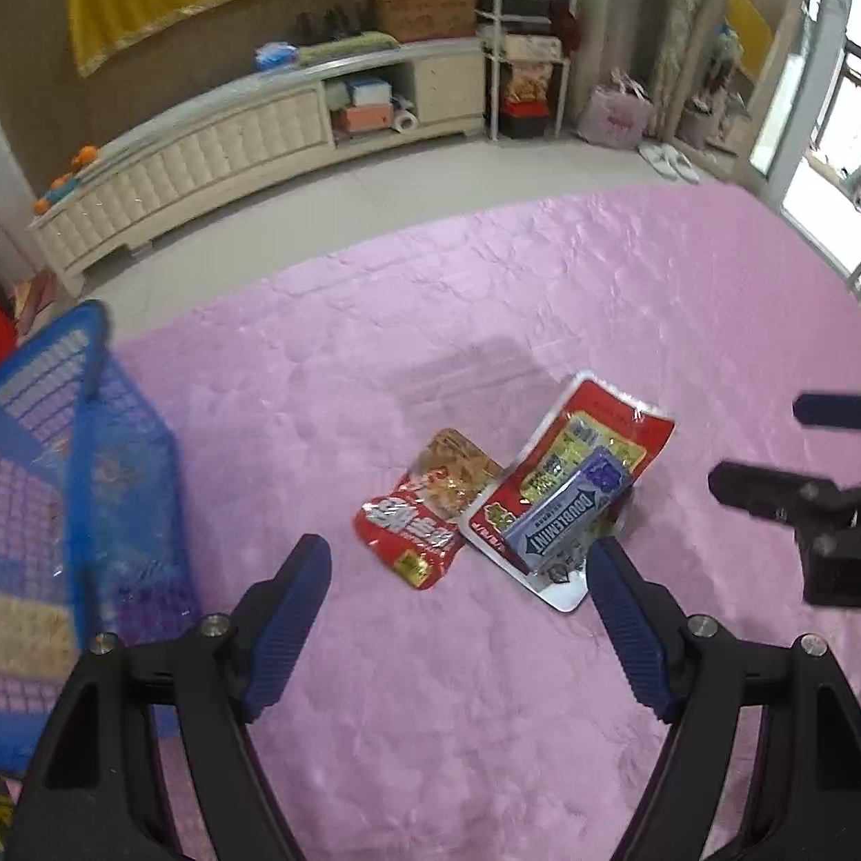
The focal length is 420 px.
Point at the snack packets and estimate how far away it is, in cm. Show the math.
Position in the image: (519, 510)
Endpoints: (517, 457), (619, 517)
Size in pixels = √((619 − 517)² + (517 − 457)²) = 118 px
Real size ≈ 7.1 cm
Distance = focal length × real size ÷ size in pixels = 420 × 7.1 ÷ 118 = 25.3 cm
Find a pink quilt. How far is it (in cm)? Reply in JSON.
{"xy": [519, 689], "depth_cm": 19.3}
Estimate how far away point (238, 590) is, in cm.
21.8
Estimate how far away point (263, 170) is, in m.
1.112
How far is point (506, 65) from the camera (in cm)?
108.2
